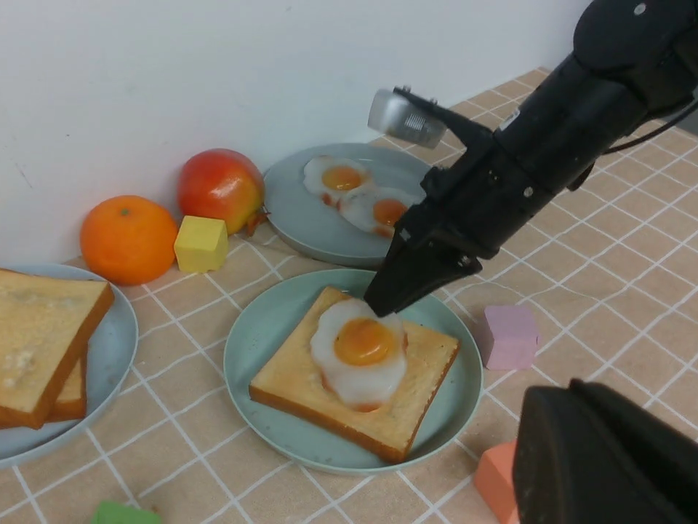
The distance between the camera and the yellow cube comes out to 536 mm.
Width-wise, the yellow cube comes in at 44 mm.
